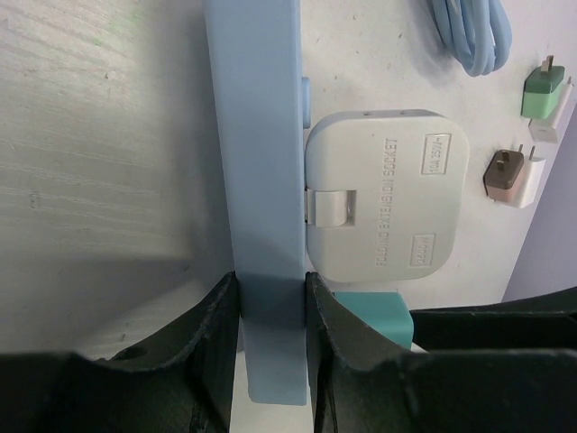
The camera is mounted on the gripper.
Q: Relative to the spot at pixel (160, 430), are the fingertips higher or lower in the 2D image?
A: higher
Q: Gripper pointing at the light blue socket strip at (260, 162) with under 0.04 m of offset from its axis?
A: no
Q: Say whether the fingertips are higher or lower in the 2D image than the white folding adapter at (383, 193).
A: lower
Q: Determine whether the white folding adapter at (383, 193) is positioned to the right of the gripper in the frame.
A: yes
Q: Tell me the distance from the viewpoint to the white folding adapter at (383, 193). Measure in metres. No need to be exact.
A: 0.13 m
